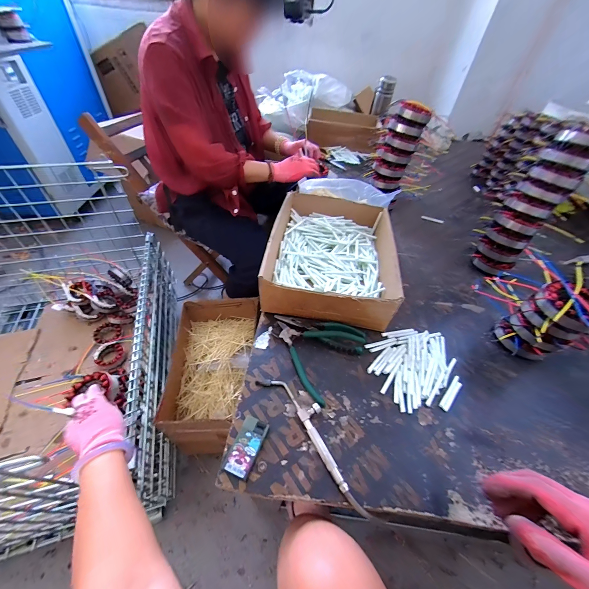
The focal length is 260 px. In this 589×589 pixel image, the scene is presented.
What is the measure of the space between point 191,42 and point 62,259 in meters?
0.79

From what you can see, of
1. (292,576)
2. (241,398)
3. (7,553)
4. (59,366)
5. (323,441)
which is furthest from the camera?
(59,366)

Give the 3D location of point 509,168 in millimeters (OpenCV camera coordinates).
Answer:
(682, -400, 828)

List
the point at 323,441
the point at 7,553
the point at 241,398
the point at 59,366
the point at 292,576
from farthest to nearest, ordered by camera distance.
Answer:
the point at 59,366 → the point at 7,553 → the point at 241,398 → the point at 323,441 → the point at 292,576

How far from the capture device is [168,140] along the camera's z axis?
2.301 feet

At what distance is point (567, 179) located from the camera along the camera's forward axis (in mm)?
483

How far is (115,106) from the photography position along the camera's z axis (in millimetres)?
1728

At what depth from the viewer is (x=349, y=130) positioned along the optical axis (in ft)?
3.41

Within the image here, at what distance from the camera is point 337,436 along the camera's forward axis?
1.174 ft

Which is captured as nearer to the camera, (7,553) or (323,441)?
(323,441)

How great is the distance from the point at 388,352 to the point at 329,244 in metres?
0.28

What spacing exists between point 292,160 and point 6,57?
1296 mm

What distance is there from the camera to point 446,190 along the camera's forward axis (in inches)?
42.15

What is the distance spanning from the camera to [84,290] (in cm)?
91.0

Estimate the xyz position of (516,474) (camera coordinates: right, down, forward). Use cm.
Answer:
(22.4, 18.2, 26.2)

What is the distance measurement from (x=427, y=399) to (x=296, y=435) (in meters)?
0.21

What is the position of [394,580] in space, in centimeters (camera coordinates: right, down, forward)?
(25.1, 72.0, 65.1)

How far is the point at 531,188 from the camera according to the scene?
524 mm

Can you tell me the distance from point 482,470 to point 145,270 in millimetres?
895

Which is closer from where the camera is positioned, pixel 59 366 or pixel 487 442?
pixel 487 442

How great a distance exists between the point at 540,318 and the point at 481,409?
6.85 inches

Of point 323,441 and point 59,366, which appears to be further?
point 59,366

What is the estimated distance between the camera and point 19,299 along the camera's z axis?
0.98m
